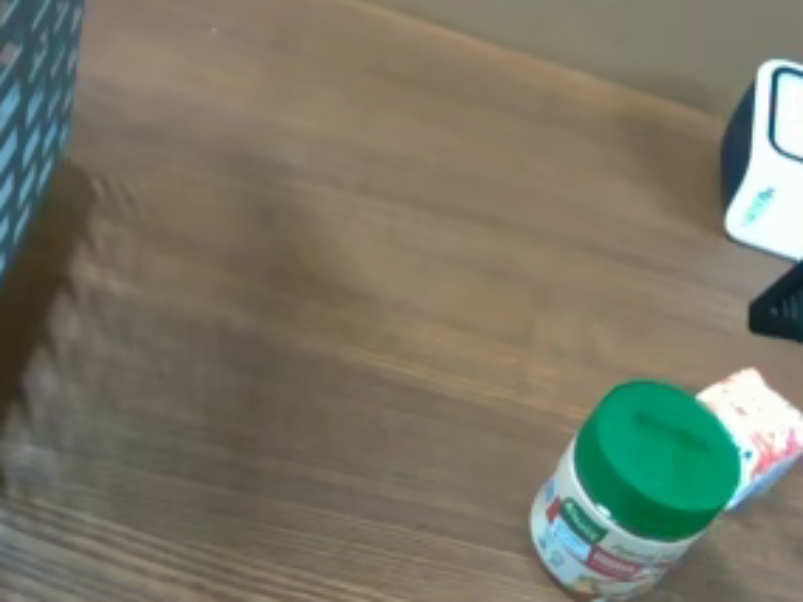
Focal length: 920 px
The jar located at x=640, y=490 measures 6 cm across.
